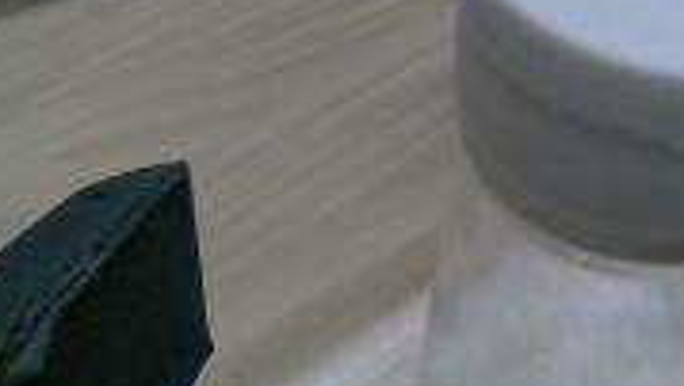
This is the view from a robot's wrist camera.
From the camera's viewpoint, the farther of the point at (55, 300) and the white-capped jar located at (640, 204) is the white-capped jar located at (640, 204).
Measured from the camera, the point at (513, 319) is 5.2 inches away.
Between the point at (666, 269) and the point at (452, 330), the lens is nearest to the point at (666, 269).
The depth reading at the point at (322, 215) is 10.0 inches.
